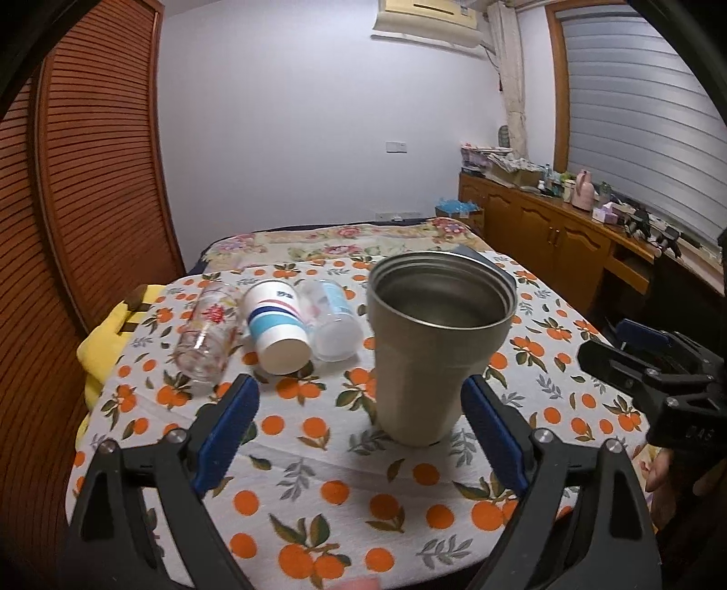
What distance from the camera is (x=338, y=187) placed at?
2.09 m

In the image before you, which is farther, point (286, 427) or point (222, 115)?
point (222, 115)

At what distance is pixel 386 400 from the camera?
0.18 m

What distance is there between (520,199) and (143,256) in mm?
2064

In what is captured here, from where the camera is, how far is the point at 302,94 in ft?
5.31

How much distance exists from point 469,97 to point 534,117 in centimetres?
60.0

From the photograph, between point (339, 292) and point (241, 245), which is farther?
point (241, 245)

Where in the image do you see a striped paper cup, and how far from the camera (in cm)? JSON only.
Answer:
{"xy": [277, 327], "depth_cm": 25.0}

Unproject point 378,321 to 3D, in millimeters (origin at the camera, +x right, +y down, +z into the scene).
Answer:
(9, 10, 145)

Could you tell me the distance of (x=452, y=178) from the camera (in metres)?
2.21

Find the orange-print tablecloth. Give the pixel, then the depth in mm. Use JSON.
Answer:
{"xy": [346, 495], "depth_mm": 167}

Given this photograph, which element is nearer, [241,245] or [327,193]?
[241,245]

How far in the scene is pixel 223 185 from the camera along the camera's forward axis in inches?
73.39

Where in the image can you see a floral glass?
[207,334]

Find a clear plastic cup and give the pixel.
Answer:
(332, 327)

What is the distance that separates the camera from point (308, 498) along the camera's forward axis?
16.4 cm

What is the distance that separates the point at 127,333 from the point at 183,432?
59.3 centimetres

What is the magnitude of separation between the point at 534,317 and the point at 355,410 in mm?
290

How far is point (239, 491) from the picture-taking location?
0.16 meters

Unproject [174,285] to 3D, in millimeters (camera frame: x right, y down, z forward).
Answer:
(-343, -29, 428)

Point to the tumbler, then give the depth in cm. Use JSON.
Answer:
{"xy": [433, 350], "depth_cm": 12.9}

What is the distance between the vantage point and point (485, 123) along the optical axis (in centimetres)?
195.6
